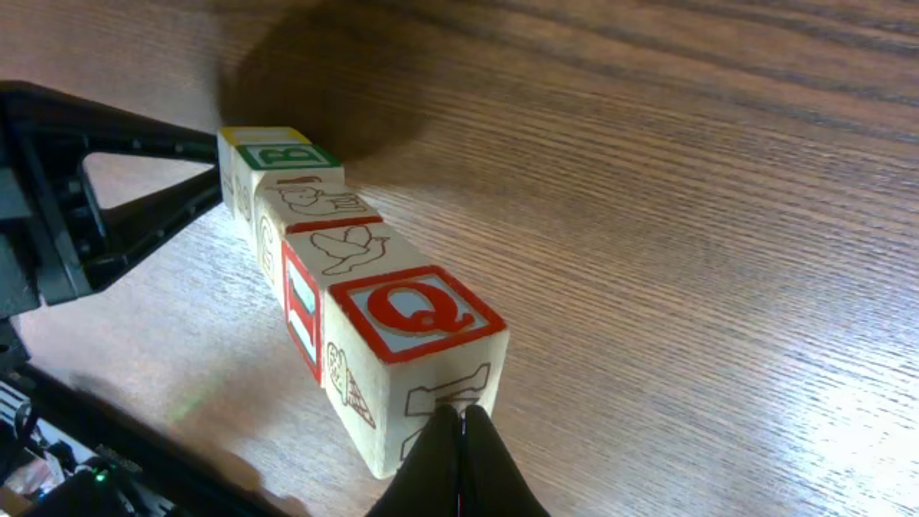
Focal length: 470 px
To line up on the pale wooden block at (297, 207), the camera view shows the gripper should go up.
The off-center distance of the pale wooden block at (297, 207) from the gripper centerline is 4.6 cm to the left.
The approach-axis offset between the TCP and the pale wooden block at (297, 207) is 5.7 cm.
